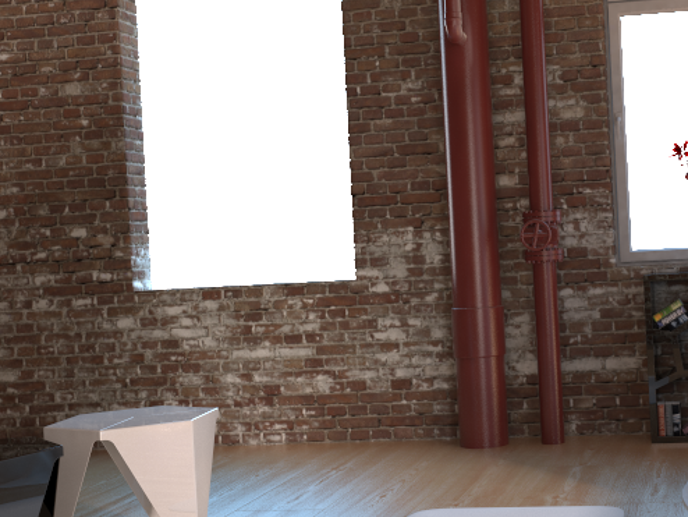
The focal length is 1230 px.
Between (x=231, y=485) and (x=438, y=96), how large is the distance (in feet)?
7.53

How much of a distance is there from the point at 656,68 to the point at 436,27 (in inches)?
47.1

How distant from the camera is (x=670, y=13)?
6.28m

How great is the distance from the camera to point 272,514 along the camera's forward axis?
5060 mm

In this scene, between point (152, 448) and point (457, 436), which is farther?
point (457, 436)

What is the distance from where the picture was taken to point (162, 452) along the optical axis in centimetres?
440

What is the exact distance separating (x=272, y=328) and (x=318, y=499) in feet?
5.72

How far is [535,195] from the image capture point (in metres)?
6.19

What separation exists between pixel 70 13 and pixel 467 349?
2.99 meters

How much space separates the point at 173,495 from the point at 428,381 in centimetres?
245

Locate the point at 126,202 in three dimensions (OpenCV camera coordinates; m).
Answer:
(-1.20, -0.31, 7.14)

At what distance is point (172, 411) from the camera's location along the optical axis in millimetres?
4714

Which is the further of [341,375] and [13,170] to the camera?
[13,170]

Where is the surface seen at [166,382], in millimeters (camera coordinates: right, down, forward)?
(-969, 692, 7085)

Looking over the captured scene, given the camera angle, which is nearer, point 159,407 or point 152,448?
point 152,448

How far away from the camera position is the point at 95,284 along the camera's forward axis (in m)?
7.20

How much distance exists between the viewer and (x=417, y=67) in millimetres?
6613

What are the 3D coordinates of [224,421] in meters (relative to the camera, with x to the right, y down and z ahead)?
(-0.64, 0.90, 6.99)

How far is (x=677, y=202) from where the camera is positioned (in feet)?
20.7

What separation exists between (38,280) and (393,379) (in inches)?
84.3

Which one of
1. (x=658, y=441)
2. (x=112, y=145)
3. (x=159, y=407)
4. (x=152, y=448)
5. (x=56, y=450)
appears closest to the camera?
(x=56, y=450)

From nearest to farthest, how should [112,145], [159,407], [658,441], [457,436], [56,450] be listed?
[56,450], [159,407], [658,441], [457,436], [112,145]

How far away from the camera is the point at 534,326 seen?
6.45 metres
